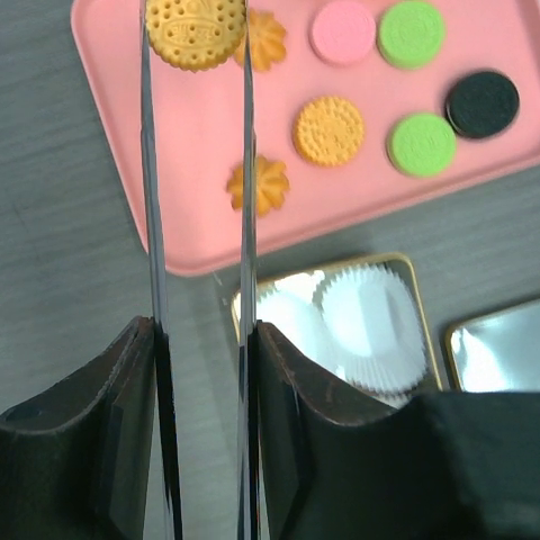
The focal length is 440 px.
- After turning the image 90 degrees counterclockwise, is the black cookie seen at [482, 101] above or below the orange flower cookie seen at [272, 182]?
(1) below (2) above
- (2)
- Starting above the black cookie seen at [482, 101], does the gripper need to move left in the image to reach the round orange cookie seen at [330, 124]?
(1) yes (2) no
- (1)
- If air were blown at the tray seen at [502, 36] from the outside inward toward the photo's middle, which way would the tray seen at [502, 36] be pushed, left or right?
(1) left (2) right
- (1)
